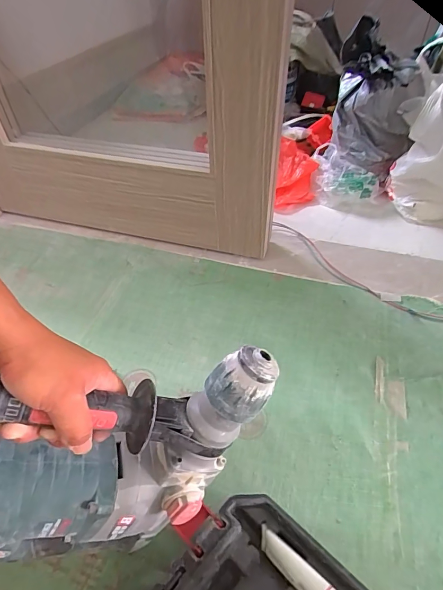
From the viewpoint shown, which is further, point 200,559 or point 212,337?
point 212,337

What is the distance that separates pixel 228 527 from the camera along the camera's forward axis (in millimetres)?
451

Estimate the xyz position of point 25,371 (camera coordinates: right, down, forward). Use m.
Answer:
(-0.143, 0.055, 0.260)

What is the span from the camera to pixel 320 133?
1191 mm

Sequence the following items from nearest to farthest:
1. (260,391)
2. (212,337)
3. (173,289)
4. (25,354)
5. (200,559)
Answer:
1. (25,354)
2. (260,391)
3. (200,559)
4. (212,337)
5. (173,289)

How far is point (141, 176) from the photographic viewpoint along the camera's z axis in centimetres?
81.3

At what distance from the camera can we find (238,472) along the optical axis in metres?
0.552

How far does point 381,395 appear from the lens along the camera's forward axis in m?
0.632

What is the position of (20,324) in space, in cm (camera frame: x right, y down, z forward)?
(-15.3, 2.3, 27.0)

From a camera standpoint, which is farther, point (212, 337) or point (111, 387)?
point (212, 337)

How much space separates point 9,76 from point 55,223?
39.0 cm

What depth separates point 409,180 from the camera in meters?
0.949

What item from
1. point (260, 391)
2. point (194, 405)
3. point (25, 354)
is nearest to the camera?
point (25, 354)

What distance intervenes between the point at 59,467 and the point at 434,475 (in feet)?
1.742

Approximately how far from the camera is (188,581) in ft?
1.341

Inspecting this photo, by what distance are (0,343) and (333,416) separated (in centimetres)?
52.8

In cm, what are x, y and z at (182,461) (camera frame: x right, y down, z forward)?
(-3.9, 16.2, 34.7)

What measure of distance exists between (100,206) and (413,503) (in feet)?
2.895

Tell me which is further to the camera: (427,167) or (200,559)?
(427,167)

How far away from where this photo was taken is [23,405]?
0.273 meters

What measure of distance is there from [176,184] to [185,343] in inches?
14.04

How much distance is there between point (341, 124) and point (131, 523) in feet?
3.486

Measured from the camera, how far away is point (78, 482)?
338 mm
